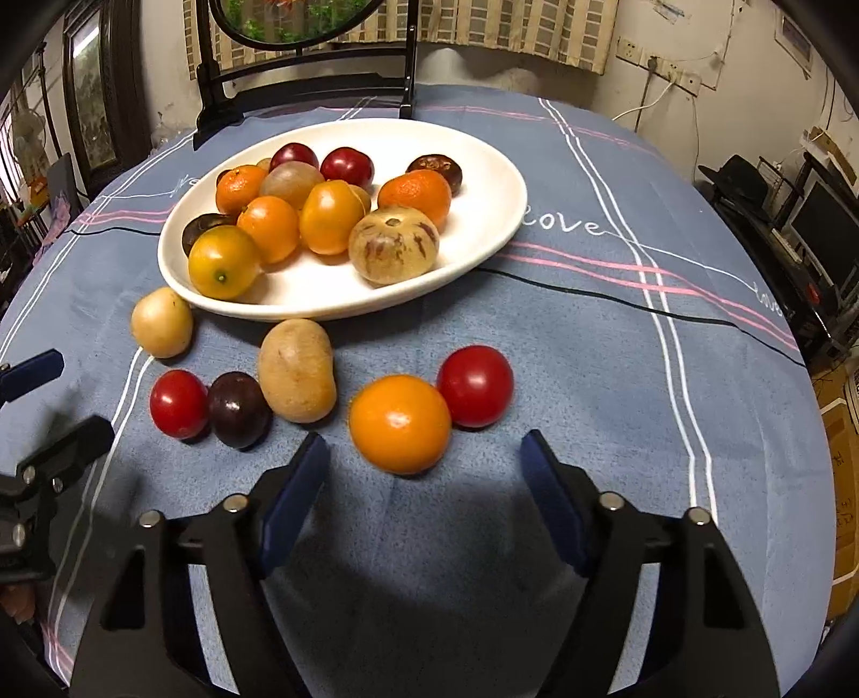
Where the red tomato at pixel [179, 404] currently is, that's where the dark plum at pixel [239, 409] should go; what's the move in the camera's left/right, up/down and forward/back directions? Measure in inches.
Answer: 1.3 in left / 0.0 in up / 0.1 in back
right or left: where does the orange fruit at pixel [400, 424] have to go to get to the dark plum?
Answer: Left
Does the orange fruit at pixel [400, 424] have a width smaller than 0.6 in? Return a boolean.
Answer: False
